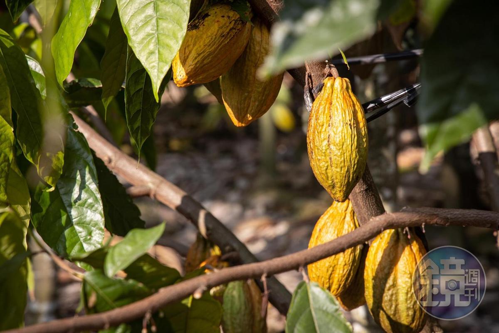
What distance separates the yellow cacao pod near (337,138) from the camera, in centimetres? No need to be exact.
It's roughly 96 centimetres from the lens.
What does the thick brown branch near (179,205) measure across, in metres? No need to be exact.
Approximately 0.04 metres.
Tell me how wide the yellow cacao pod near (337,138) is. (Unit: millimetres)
About 79 millimetres across.
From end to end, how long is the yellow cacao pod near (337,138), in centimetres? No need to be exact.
It measures roughly 16 centimetres.
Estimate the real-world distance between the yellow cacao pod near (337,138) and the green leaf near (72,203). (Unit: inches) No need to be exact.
approx 17 inches
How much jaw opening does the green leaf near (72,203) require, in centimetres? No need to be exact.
10 centimetres wide.
